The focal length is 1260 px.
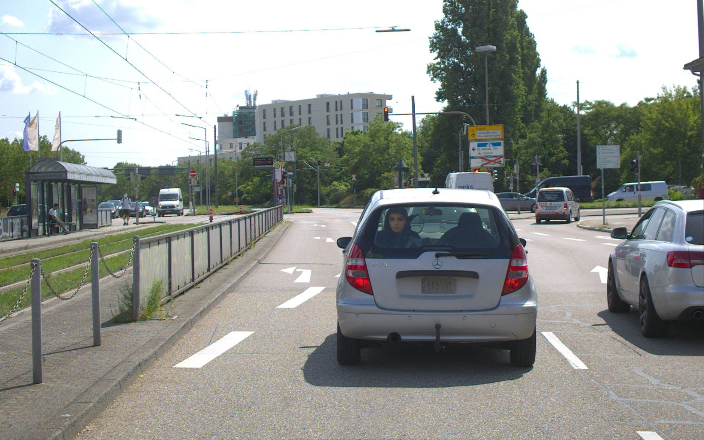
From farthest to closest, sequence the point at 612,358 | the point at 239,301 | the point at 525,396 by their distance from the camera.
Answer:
the point at 239,301, the point at 612,358, the point at 525,396

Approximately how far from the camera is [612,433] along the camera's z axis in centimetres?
809

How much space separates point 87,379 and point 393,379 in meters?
2.51

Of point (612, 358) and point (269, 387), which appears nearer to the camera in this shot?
point (269, 387)

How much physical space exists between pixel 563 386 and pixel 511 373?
827 mm

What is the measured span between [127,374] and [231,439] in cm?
228

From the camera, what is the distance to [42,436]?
741 centimetres

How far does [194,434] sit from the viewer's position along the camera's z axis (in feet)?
26.4

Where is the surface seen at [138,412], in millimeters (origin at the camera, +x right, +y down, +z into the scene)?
(-1479, 1367, 8780)

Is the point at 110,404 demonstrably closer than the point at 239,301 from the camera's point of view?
Yes

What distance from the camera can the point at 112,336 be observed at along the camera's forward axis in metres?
12.3

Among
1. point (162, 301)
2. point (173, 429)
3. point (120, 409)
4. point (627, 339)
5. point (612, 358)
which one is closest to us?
point (173, 429)

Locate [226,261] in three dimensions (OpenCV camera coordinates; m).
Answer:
(-2.29, 0.86, 23.38)

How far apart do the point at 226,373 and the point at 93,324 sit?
3708mm

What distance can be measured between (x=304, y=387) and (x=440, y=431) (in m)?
2.22

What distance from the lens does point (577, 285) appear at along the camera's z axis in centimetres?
2085

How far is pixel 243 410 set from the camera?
894cm

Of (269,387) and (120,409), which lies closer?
(120,409)

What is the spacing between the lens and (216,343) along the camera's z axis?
1294cm

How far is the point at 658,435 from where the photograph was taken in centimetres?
807

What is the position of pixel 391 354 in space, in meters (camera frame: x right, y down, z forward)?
(0.37, 1.23, 11.18)

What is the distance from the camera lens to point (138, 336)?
41.5ft

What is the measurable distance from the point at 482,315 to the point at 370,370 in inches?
49.0
